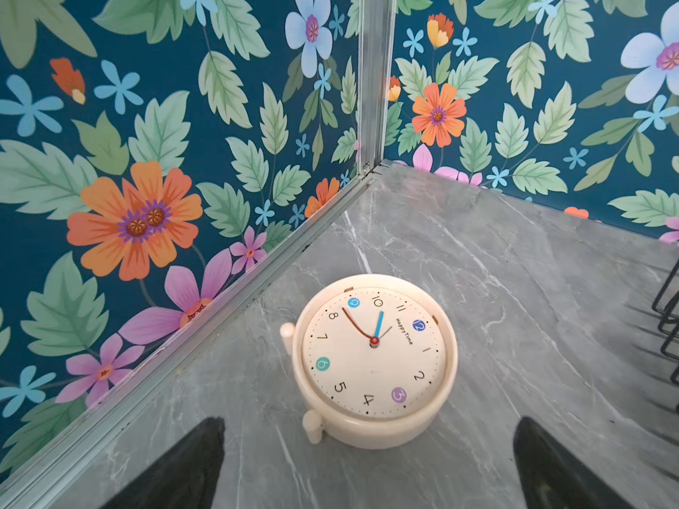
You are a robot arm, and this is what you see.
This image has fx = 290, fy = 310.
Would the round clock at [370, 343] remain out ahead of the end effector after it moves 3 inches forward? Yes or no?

yes

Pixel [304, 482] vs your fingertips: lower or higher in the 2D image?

lower

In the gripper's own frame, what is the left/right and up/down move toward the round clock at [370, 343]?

right 0.1 inches; down 2.4 inches

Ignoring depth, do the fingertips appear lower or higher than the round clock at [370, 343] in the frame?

lower

